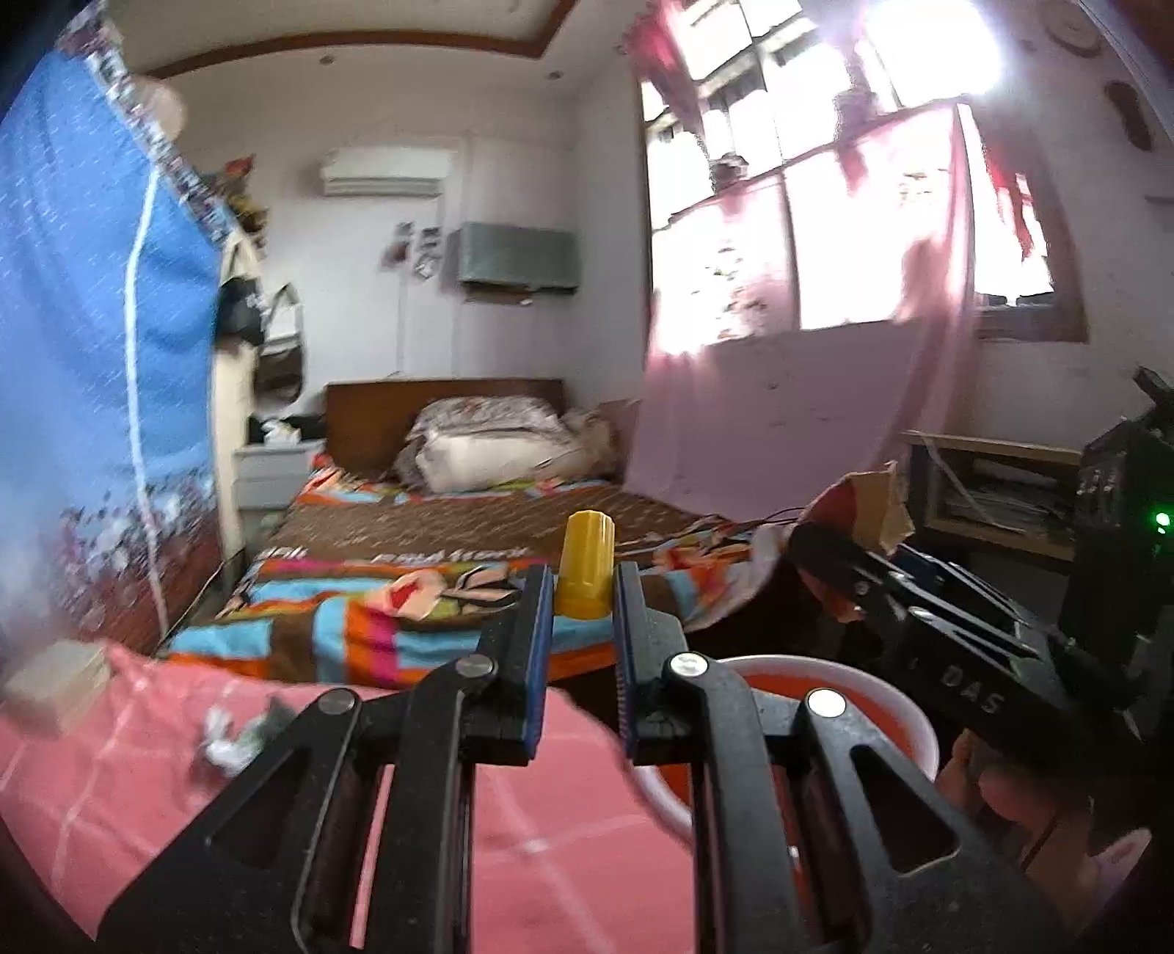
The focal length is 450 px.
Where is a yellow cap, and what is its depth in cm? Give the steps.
Pixel: (588, 544)
Edge pixels: (560, 563), (612, 566)
Size in pixels = √((612 - 560)² + (566 - 563)²) = 52 px
Real size ≈ 1.4 cm
Distance from the camera = focal length · real size / size in pixels = 450 · 1.4 / 52 = 12.1 cm
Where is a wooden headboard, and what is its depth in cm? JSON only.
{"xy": [368, 415], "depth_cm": 222.4}
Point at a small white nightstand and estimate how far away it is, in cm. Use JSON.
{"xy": [271, 472], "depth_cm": 174.9}
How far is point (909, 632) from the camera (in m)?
0.09
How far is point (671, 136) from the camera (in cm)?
175.5
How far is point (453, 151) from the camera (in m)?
2.30
